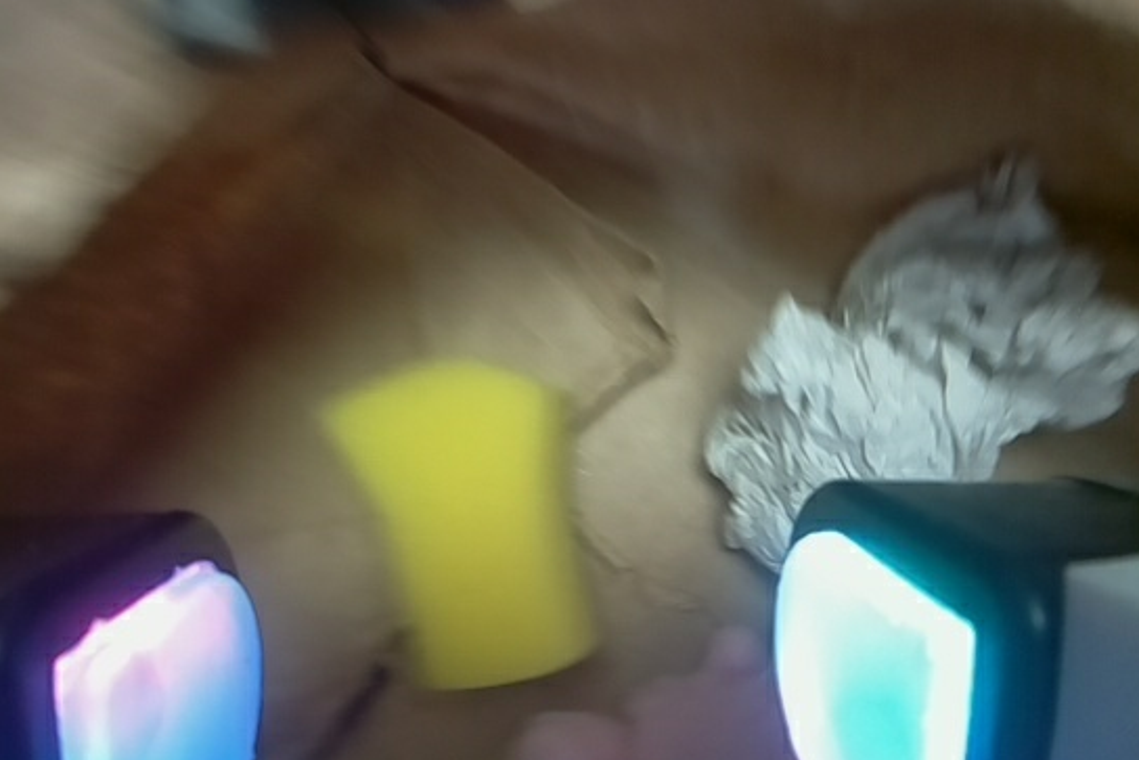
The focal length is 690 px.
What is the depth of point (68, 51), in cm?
6.7
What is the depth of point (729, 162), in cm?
15.0
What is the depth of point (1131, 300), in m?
0.10
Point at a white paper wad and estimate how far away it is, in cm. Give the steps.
Location: (934, 348)
Endpoints: (708, 469), (1096, 266)
Apparent size = √((1096 − 708)² + (469 − 266)²) = 438 px
Real size ≈ 7.5 cm
Distance = focal length × real size / apparent size = 690 × 7.5 / 438 = 11.8 cm
